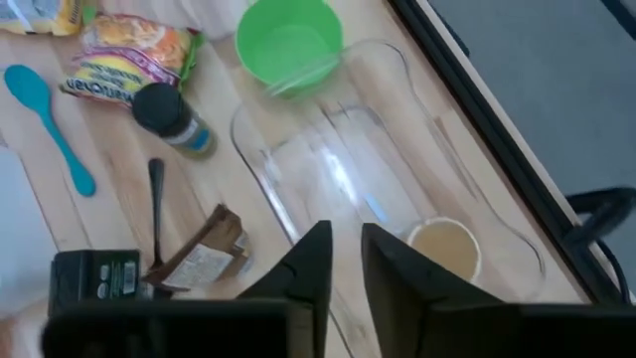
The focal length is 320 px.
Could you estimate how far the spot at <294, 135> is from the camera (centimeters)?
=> Around 38.0 centimeters.
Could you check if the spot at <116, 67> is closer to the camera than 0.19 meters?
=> No.
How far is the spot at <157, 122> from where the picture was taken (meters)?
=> Around 0.269 meters.
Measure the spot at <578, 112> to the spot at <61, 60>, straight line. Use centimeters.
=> Around 175.9 centimeters.
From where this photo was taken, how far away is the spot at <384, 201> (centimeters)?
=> Around 36.6 centimeters.
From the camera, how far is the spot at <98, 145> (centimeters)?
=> Around 37.3 centimeters.
